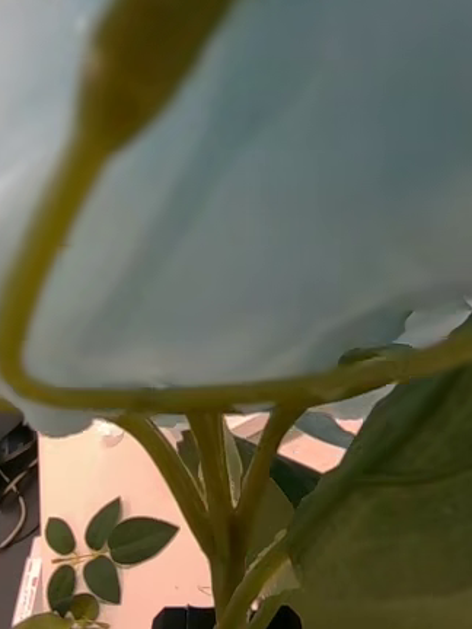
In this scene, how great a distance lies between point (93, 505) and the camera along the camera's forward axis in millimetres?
627

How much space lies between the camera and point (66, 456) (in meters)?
0.703

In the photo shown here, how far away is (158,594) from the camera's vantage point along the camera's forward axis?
0.522 metres

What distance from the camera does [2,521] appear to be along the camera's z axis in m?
1.749

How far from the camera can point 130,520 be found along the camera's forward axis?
1.877ft

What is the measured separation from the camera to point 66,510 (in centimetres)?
64.1

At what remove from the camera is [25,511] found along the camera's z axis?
1.734 meters

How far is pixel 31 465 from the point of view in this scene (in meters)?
1.871

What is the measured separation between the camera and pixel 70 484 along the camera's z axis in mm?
668
